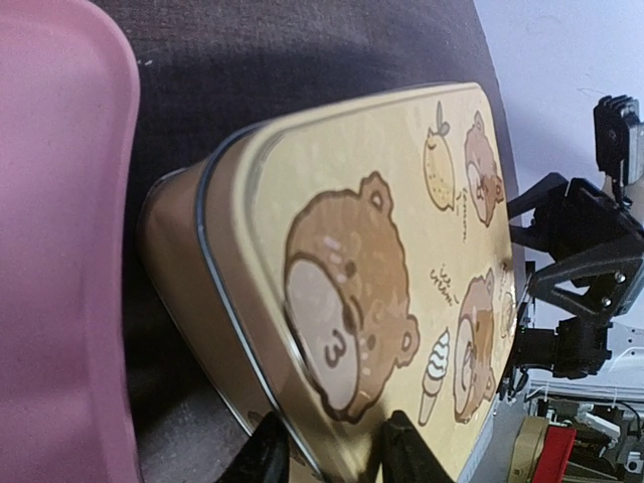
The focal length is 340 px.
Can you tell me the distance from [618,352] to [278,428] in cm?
48.1

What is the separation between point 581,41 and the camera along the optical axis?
41.0cm

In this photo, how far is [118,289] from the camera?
77 mm

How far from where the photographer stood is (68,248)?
0.07m

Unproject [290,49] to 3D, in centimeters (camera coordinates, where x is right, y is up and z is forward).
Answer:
(-1.9, 9.6, 14.2)

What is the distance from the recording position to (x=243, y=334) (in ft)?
0.21

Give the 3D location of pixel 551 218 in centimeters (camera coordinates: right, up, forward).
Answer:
(17.3, 2.5, 22.7)

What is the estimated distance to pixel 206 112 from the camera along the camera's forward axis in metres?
0.11

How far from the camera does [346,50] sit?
0.572ft

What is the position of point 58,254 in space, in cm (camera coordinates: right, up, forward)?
(-7.5, -0.1, 7.3)

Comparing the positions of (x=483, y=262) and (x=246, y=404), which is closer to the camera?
(x=246, y=404)

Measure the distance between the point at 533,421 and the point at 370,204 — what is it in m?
0.81

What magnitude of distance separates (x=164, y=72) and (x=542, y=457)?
835 mm

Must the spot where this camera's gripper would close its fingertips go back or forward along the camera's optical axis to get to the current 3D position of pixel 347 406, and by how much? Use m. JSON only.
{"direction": "back", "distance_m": 0.017}

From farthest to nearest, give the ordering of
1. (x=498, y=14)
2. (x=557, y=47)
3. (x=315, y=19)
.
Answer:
(x=498, y=14) → (x=557, y=47) → (x=315, y=19)

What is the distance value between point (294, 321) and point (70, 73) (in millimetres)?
97

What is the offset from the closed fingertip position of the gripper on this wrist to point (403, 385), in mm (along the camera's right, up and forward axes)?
(21, 11, 5)

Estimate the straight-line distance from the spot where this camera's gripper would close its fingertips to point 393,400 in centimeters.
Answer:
2.0

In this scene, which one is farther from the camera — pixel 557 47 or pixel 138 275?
pixel 557 47

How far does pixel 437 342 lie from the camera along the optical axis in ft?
0.39

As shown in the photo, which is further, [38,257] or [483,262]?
[483,262]

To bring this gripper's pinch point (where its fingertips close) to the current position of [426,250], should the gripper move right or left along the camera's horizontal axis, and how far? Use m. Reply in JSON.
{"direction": "right", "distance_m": 0.030}

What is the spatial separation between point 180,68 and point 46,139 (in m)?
0.05

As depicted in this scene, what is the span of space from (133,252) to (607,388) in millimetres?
862

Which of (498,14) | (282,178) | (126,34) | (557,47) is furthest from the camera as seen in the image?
(498,14)

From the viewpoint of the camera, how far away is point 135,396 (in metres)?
0.09

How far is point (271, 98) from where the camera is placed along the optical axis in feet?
0.44
